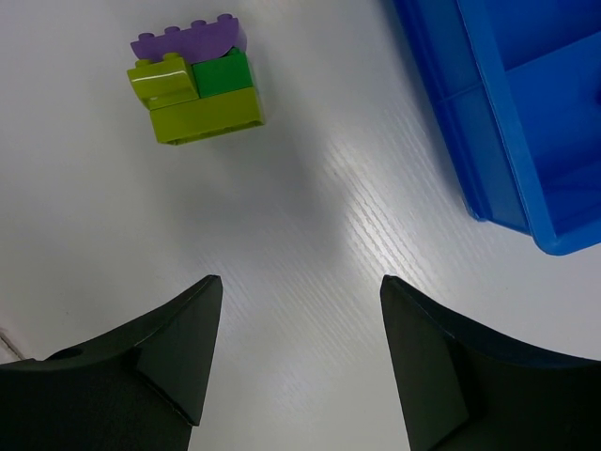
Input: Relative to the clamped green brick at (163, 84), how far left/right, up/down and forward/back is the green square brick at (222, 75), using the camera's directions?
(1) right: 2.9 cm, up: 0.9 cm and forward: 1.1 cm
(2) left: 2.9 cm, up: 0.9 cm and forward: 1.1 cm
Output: 1
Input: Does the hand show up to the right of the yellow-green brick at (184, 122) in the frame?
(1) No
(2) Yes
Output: 2
